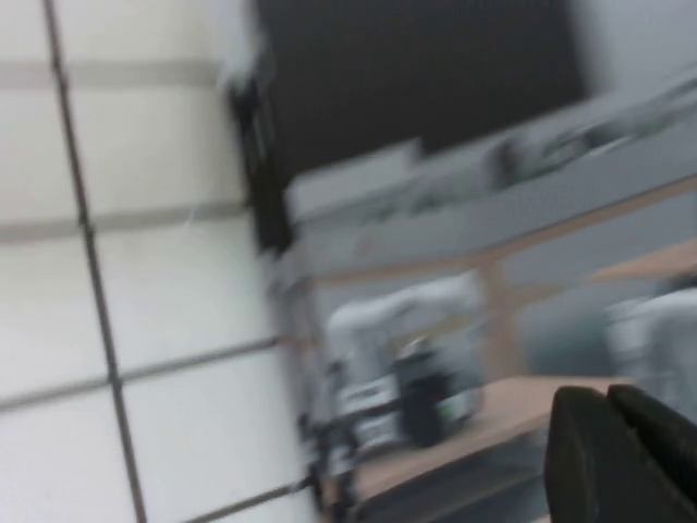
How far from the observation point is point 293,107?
0.253 metres

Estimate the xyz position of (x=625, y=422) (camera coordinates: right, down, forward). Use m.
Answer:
(0.040, 0.022, 0.095)

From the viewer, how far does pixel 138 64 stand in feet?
0.821

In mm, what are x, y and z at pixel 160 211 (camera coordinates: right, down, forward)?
(-68, -22, 245)

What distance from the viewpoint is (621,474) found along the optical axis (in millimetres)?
81

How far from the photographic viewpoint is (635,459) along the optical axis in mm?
85

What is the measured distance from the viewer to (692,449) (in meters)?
0.087

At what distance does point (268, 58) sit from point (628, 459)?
20.9cm

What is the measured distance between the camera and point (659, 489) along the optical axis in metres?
0.078

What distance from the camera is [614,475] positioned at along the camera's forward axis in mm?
81

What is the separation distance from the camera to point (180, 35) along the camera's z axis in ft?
0.860

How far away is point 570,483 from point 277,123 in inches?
7.26

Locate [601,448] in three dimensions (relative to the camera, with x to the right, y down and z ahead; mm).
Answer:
(34, 24, 87)

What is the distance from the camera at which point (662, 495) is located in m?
0.076
